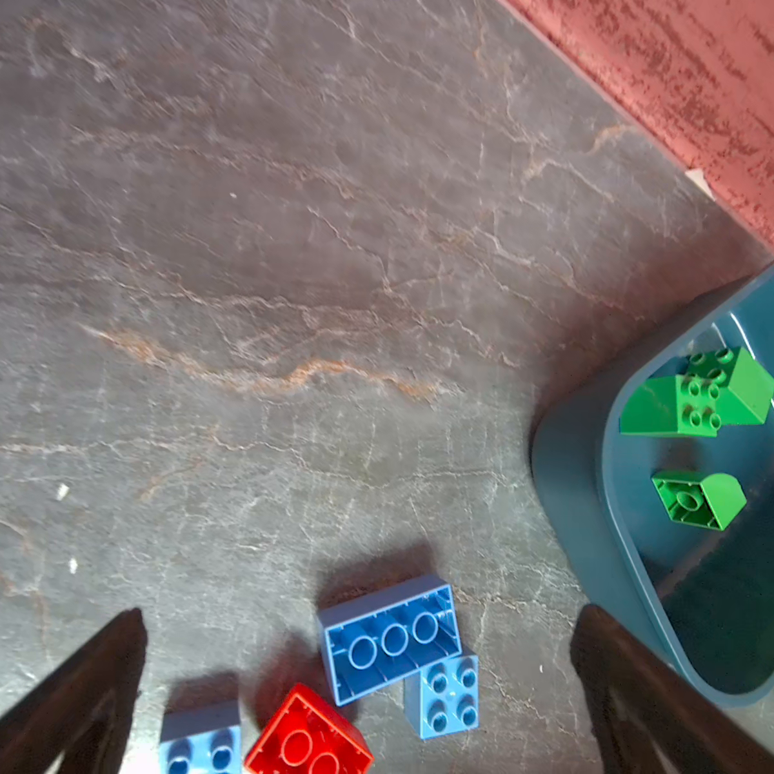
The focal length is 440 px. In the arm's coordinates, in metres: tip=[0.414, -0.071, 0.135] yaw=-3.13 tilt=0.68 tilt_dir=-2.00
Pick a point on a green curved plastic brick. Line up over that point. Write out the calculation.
Green curved plastic brick: pixel (701, 498)
Spot straight below the gripper: (271, 534)
Error right in the picture ~ 0.256 m
Error up in the picture ~ 0.009 m
Picture right, in the arm's axes = (cos(yaw), sin(yaw)) = (cos(-3.13), sin(-3.13)) = (-1.000, -0.012)
Picture up, in the arm's axes = (-sin(yaw), cos(yaw)) = (0.012, -1.000)
Move = error right * picture right + error up * picture up = 0.256 * (-1.000, -0.012) + 0.009 * (0.012, -1.000) = (-0.256, -0.012) m
New position = tip + move = (0.414, -0.071) + (-0.256, -0.012) = (0.158, -0.083) m
Length of the move = sqrt((-0.256)**2 + (-0.012)**2) = 0.256 m
Lined up already (within 0.02 m)? 0.256 >= 0.02, so no
